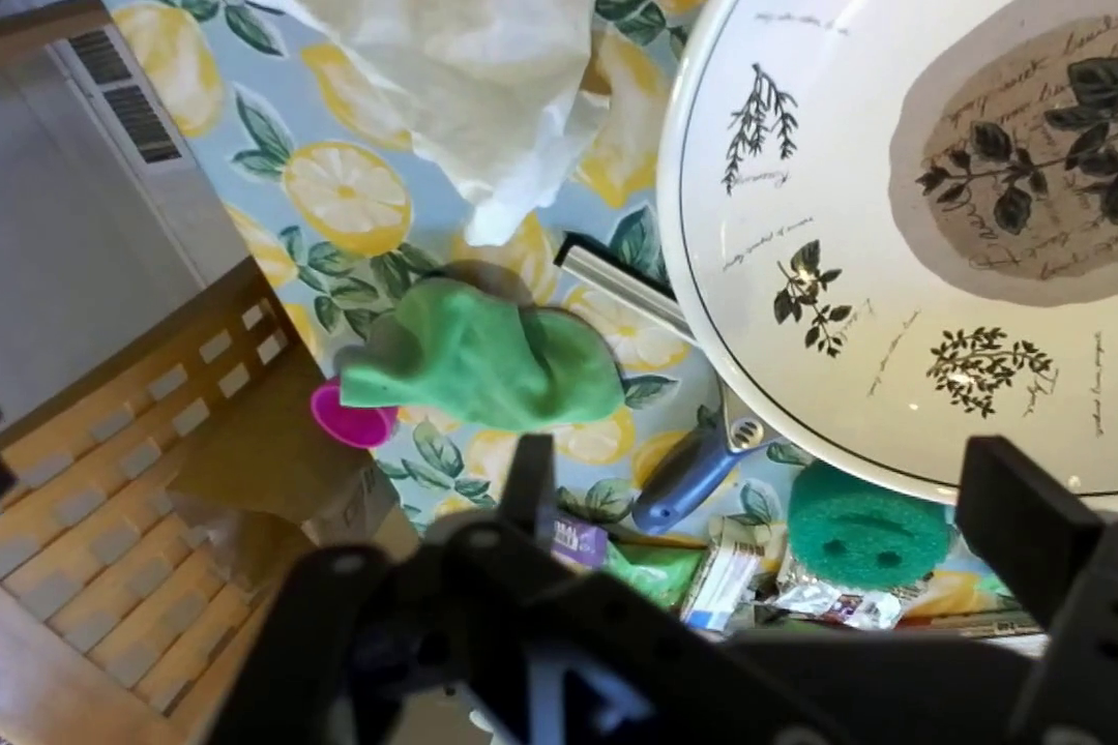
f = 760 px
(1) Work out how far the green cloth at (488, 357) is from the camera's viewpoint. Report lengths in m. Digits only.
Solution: 0.47
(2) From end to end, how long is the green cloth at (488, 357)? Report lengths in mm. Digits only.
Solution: 174
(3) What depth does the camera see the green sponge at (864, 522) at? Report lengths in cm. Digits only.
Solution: 47
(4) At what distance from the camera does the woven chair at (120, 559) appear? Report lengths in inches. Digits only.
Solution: 31
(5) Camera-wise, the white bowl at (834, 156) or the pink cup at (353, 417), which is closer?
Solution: white bowl
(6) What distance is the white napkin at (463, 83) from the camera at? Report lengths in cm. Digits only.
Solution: 33
